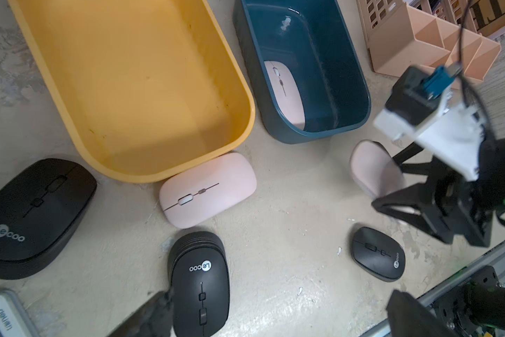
Q1. Would shifting the gripper to the right, as the camera sees it, shrink its sideways misalignment with the black mouse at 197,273?
A1. No.

Q2. After a horizontal flip (left swapped with right), which half of the image would the part of the yellow storage box at 144,79 be in, left or right?
A2. Right.

Q3. To grab the yellow storage box at 144,79, should the gripper move toward the left or right side of the image?
A3. Left.

Q4. As the wrist camera sees it, which direction, right or left, brings the gripper toward contact with the black mouse?
A4. Left.

